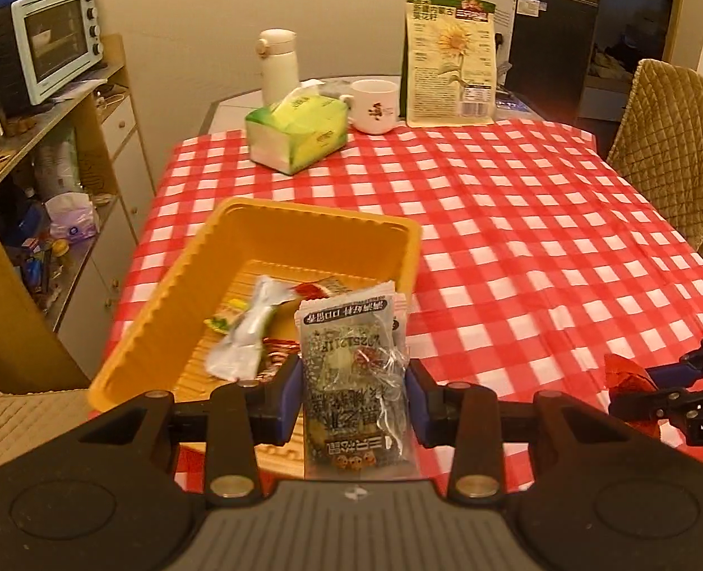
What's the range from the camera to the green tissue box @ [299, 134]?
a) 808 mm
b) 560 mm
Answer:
b
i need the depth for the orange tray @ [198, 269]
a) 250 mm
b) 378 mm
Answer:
b
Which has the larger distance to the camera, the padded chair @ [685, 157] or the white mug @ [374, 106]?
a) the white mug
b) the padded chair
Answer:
b
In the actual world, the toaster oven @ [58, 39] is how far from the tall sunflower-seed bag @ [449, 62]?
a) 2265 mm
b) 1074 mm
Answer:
b
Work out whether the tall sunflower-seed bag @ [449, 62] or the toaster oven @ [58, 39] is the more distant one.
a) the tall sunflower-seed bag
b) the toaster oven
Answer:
b
